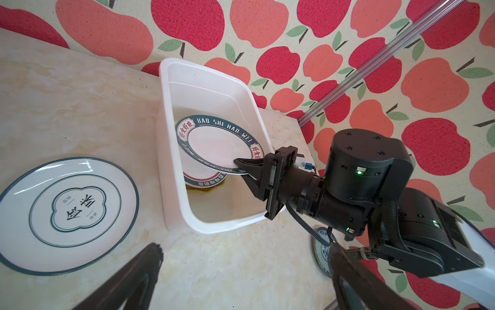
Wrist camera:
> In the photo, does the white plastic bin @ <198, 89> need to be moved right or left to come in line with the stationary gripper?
right
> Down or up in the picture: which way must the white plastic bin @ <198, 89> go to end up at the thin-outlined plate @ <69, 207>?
down
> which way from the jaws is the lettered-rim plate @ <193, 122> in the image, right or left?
left
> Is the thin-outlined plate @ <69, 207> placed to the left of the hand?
yes
